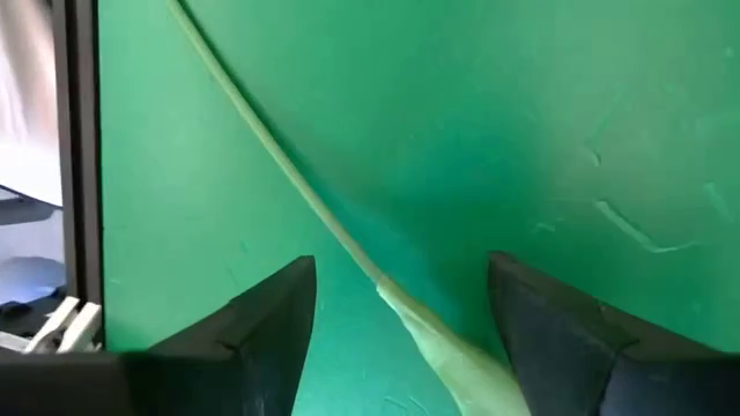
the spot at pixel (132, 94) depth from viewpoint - 13.8 centimeters.
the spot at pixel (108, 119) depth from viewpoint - 14.3 centimeters.
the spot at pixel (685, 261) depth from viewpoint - 9.5 centimeters.
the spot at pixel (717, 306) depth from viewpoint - 9.5 centimeters.
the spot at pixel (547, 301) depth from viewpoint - 7.7 centimeters.
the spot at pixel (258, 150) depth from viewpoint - 12.7 centimeters.
